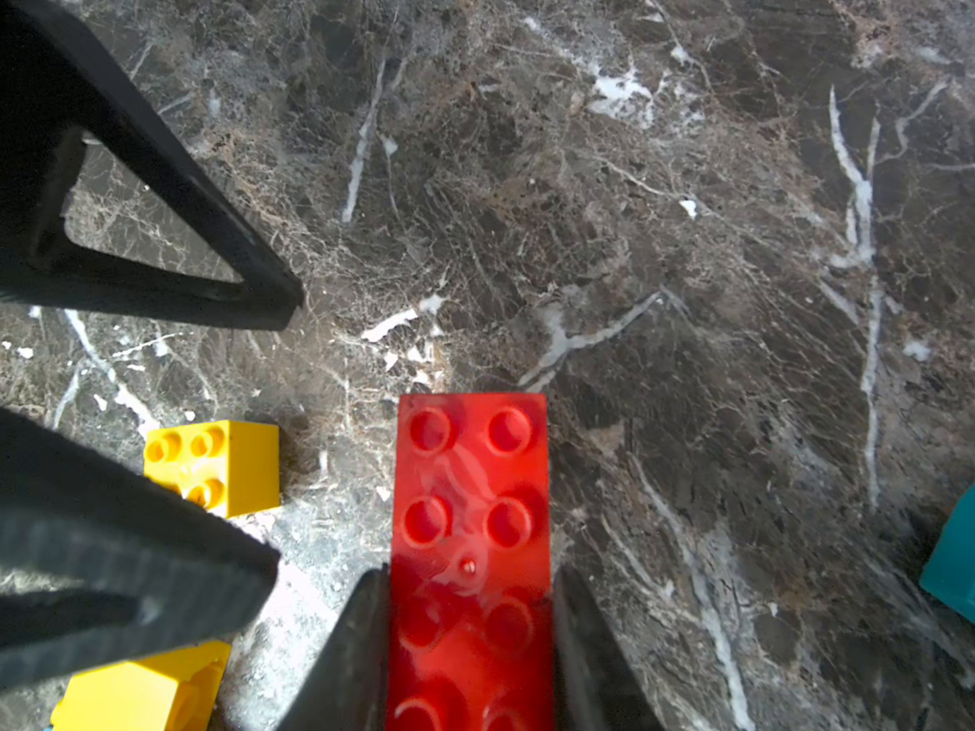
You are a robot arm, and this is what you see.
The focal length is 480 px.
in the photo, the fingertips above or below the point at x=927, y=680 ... above
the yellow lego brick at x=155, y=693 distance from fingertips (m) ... 0.14
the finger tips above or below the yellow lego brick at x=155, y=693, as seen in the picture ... above
